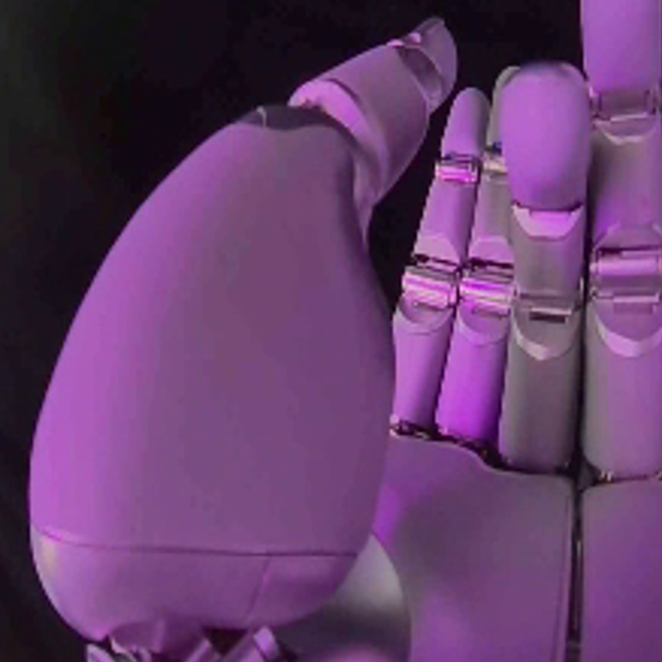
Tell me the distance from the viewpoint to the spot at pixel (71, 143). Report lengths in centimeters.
In camera coordinates, the spot at pixel (71, 143) has a depth of 64.4 centimeters.

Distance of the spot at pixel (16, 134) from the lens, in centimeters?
The spot at pixel (16, 134) appears at a camera distance of 66.4 centimeters.

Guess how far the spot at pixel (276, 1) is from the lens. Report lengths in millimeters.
The spot at pixel (276, 1) appears at a camera distance of 578 millimeters.

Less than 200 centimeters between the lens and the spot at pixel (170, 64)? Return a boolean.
True

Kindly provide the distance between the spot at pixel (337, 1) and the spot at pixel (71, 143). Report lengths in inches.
Taking depth into account, the spot at pixel (337, 1) and the spot at pixel (71, 143) are 20.6 inches apart.

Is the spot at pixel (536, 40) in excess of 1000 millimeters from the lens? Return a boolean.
False

